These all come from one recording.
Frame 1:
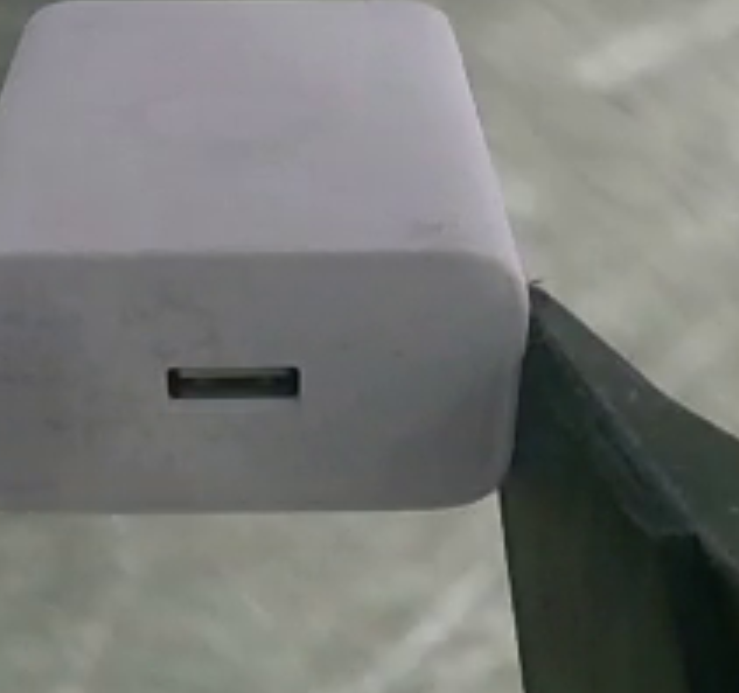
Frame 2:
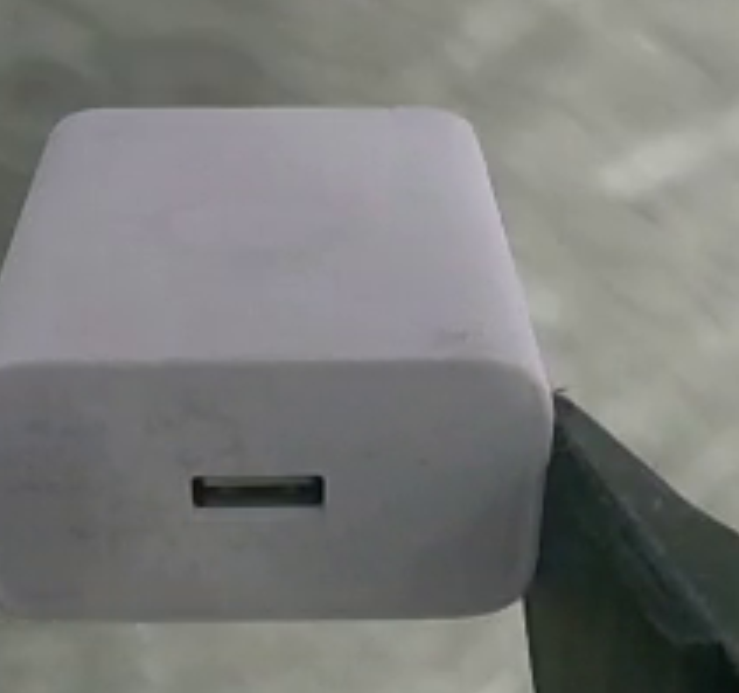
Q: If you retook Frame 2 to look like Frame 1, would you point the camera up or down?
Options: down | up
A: down
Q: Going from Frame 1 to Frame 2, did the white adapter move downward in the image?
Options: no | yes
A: yes
